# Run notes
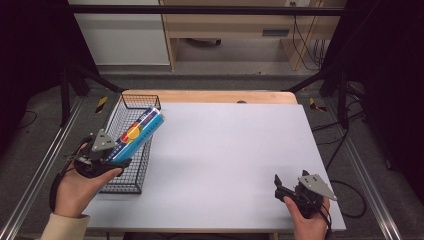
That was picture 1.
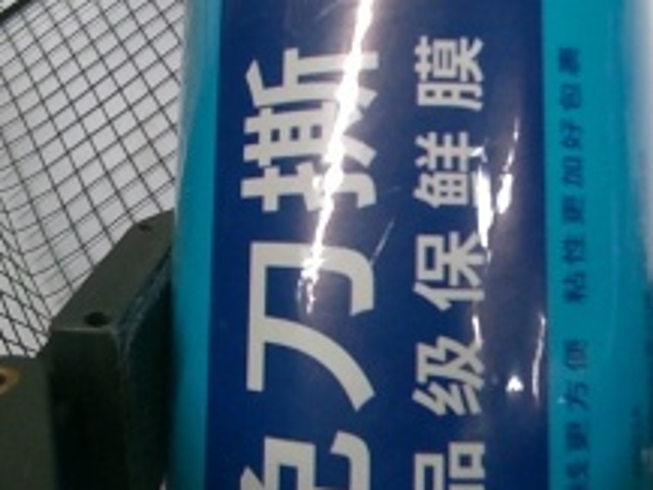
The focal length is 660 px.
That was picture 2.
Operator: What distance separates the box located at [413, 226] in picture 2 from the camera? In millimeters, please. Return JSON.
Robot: {"estimate_mm": 63}
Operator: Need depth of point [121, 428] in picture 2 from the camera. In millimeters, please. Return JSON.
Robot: {"estimate_mm": 72}
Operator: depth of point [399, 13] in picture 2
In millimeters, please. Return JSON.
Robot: {"estimate_mm": 64}
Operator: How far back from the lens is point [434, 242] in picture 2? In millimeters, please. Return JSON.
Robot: {"estimate_mm": 63}
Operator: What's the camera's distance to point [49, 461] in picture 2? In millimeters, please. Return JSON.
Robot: {"estimate_mm": 58}
